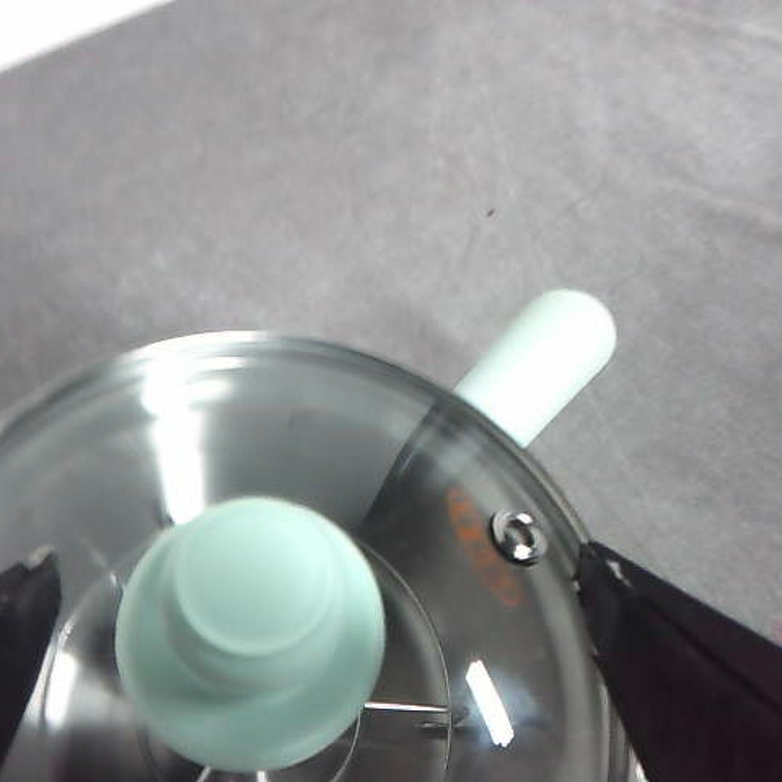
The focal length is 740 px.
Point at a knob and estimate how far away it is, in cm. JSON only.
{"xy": [251, 629], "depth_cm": 11.5}
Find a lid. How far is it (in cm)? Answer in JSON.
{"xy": [471, 491], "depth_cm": 18.0}
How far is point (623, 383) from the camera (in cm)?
37.3
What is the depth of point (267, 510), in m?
0.125
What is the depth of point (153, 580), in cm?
12.7
